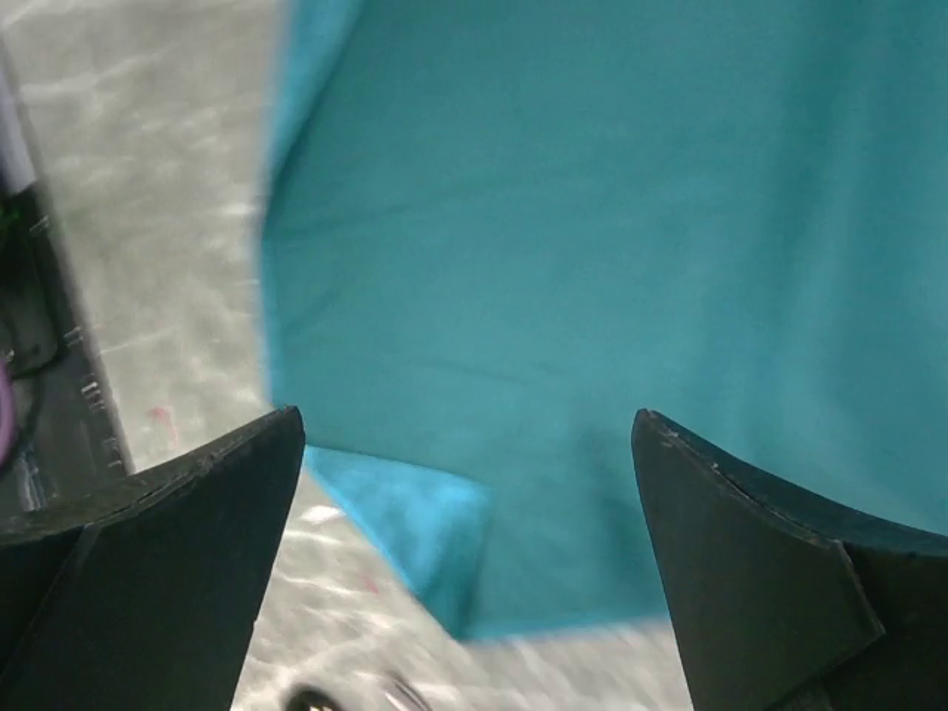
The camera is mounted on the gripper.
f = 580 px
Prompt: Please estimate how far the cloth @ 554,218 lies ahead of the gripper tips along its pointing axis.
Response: ~18.6 cm

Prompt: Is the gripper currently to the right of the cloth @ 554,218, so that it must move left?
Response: No

